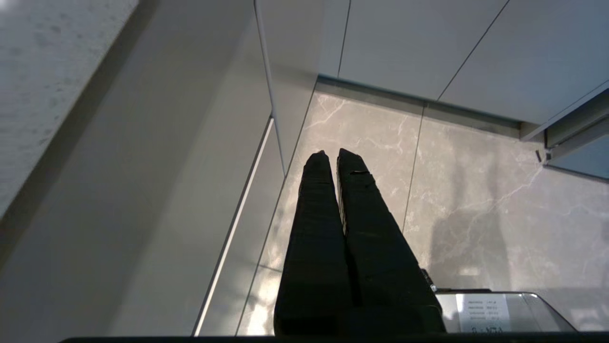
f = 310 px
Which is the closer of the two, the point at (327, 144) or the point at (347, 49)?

The point at (347, 49) is closest.

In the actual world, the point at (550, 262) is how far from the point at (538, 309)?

My estimate is 37 cm.

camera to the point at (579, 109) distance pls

The depth is 88 cm.

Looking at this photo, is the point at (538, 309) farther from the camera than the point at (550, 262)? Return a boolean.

False

